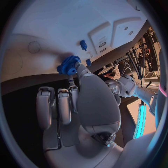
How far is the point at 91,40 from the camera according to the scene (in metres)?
0.098

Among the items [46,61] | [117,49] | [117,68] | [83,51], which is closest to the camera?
[46,61]

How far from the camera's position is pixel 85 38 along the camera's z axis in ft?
0.287

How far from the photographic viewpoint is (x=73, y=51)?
11.5 centimetres

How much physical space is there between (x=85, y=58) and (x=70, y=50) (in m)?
0.092

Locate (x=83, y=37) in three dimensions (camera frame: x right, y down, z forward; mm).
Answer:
(3, -81, 83)

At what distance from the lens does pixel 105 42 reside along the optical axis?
0.373 feet

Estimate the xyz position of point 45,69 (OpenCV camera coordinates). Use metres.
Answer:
(-0.113, -0.035, 0.116)

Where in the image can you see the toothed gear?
(68, 64)

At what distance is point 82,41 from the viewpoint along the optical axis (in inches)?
3.62

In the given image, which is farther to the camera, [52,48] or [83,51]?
[83,51]

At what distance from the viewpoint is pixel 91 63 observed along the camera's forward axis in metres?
0.273

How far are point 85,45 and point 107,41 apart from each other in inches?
3.15

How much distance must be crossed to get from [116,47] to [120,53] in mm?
180

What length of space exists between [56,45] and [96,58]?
0.656 feet

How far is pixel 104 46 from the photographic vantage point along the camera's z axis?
5.18 inches

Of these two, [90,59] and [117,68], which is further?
[117,68]

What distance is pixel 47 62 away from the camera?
9.8cm
